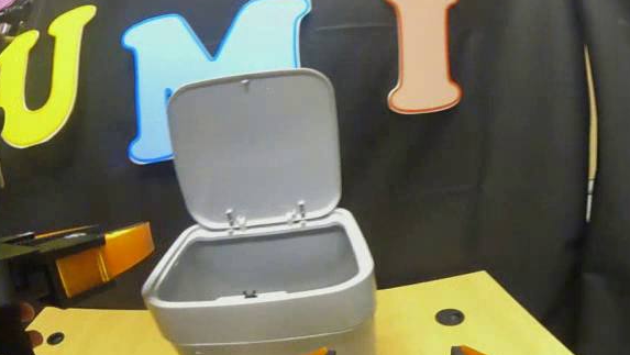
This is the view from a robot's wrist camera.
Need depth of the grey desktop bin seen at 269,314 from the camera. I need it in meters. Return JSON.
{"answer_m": 0.234}
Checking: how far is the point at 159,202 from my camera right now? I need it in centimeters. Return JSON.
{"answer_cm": 61.0}
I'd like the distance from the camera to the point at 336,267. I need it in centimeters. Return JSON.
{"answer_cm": 45.1}
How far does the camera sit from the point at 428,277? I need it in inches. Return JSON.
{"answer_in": 27.9}
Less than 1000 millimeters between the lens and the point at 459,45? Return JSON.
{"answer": true}
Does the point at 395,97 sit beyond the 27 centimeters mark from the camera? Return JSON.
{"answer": true}
